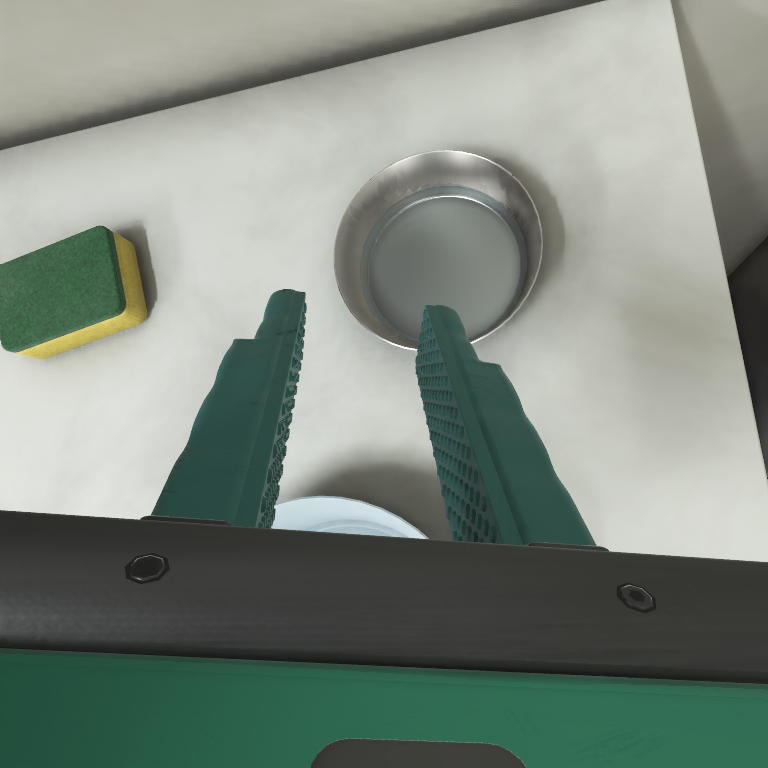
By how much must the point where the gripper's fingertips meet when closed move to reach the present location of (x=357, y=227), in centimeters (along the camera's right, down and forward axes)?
(-0.9, -7.9, 17.0)

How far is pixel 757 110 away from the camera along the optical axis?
554 mm

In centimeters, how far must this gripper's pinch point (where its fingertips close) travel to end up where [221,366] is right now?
7.3

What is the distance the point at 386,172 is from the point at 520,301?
113mm

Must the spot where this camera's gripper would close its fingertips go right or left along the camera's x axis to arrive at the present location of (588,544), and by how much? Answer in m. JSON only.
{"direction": "right", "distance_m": 0.041}

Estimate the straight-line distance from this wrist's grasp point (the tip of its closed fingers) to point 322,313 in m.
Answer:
0.199

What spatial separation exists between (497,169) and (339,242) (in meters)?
0.100

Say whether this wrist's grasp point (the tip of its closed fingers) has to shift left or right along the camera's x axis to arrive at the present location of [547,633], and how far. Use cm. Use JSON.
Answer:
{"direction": "right", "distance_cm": 2.6}

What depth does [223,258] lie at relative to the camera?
425 millimetres

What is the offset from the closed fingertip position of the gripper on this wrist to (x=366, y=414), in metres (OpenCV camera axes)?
(-0.004, 0.037, 0.177)

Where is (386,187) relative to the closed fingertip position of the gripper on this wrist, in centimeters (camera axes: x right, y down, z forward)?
(0.9, -10.2, 16.7)

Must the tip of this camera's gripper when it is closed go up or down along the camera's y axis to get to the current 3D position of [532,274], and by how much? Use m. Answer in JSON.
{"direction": "up", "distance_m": 0.043}

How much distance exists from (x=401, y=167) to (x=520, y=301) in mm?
110

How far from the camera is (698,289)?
35.1 centimetres

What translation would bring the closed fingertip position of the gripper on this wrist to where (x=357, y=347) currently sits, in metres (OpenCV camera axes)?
(-0.010, -0.005, 0.185)

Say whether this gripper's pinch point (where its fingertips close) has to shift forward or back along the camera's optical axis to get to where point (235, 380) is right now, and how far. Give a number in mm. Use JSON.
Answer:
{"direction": "back", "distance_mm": 71}

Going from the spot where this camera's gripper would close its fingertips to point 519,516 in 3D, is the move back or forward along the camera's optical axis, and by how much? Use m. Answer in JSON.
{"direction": "back", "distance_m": 0.103}

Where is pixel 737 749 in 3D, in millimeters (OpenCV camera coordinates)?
(33, 34, 58)

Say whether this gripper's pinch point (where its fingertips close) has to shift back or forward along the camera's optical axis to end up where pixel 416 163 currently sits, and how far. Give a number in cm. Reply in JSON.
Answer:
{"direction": "forward", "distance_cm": 15.7}

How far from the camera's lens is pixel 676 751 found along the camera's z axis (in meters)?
0.057
